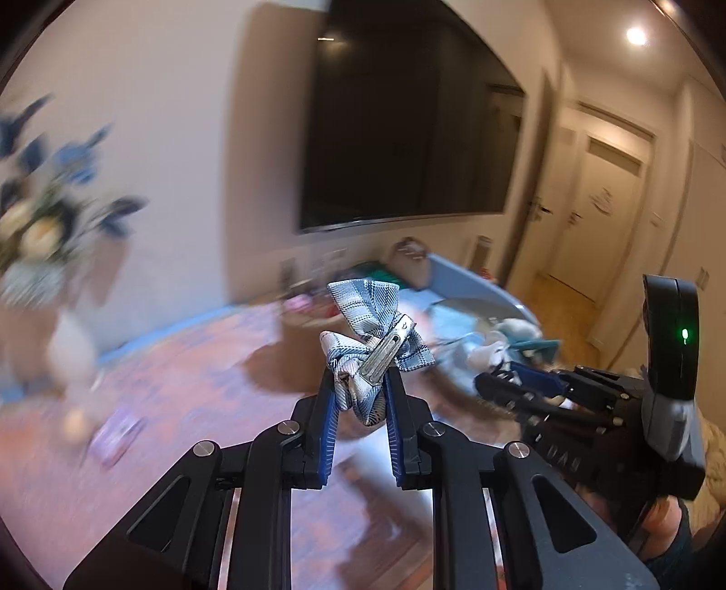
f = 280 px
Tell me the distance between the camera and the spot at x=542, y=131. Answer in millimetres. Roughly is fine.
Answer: 1203
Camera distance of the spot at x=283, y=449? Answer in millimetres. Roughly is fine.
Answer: 68
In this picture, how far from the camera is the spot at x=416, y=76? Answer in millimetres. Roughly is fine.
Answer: 384
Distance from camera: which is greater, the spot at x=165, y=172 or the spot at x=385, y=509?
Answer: spot at x=165, y=172
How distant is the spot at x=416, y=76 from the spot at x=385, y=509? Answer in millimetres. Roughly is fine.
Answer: 655
